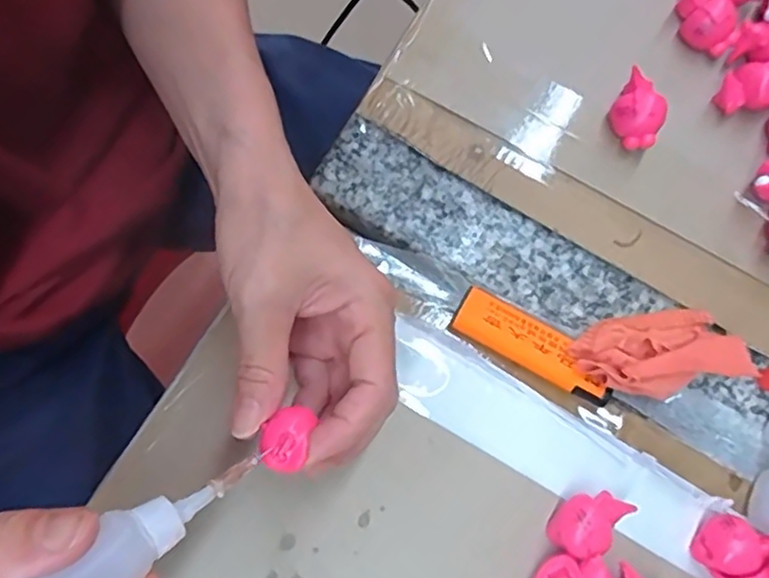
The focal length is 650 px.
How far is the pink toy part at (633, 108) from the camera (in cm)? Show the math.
Endpoints: (653, 84), (621, 146)
True size ≈ 3.4 cm
Size in the image = √((653 − 621)² + (146 − 84)²) = 70 px
Distance from the camera = focal length × true size ÷ size in the image = 650 × 3.4 ÷ 70 = 31.6 cm
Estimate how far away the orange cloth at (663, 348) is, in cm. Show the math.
Endpoints: (576, 367), (743, 341)
True size ≈ 7.8 cm
Size in the image = √((743 − 576)² + (367 − 341)²) = 169 px
Distance from the camera = focal length × true size ÷ size in the image = 650 × 7.8 ÷ 169 = 30.0 cm
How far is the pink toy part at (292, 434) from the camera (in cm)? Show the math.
Endpoints: (288, 406), (288, 473)
True size ≈ 2.5 cm
Size in the image = 473 − 406 = 67 px
Distance from the camera = focal length × true size ÷ size in the image = 650 × 2.5 ÷ 67 = 24.3 cm
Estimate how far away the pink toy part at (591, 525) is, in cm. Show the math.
Endpoints: (608, 492), (566, 552)
True size ≈ 3.2 cm
Size in the image = √((608 − 566)² + (552 − 492)²) = 73 px
Distance from the camera = focal length × true size ÷ size in the image = 650 × 3.2 ÷ 73 = 28.5 cm
